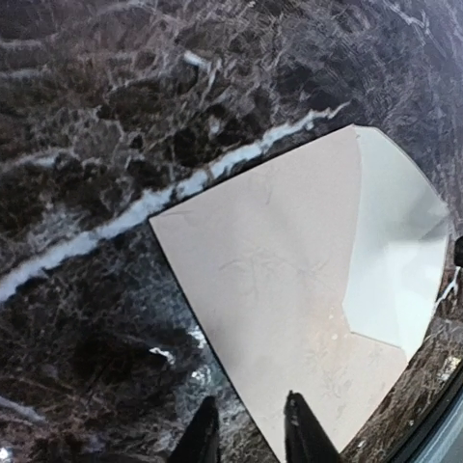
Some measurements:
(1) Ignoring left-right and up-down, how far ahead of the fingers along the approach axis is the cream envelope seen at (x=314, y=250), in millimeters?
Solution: 61 millimeters along the approach axis.
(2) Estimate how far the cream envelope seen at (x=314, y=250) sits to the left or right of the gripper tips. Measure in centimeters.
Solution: Should be 2.7 centimeters to the right.
